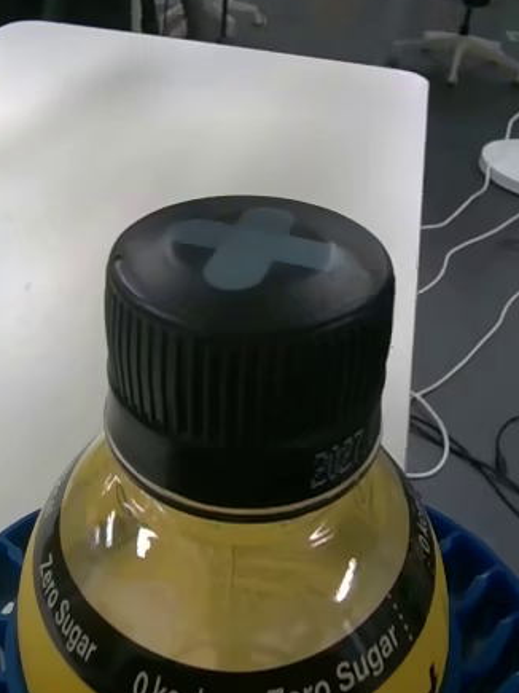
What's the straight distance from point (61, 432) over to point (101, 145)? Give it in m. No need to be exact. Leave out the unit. 0.35
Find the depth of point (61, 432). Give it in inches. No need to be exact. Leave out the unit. 13
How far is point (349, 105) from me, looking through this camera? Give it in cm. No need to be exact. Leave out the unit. 70
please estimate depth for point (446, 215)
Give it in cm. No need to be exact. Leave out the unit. 207
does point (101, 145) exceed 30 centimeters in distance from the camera Yes
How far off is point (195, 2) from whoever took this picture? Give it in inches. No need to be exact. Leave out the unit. 54
